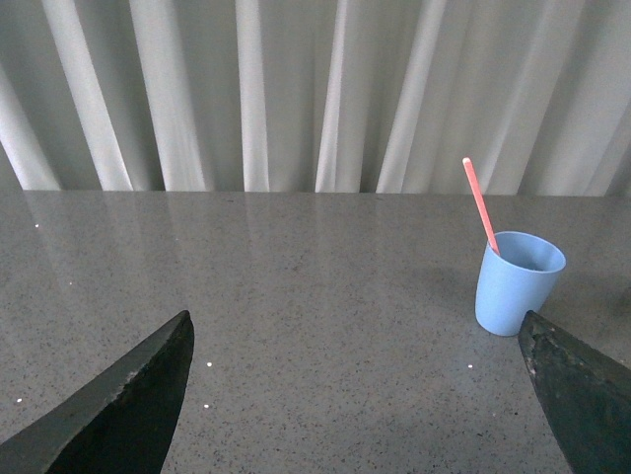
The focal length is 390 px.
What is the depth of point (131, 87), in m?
0.660
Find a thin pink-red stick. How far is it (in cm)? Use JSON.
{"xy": [467, 163], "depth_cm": 35.0}
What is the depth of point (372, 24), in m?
0.585
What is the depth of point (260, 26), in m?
0.579
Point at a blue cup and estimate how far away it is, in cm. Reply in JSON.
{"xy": [516, 281], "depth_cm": 39.2}
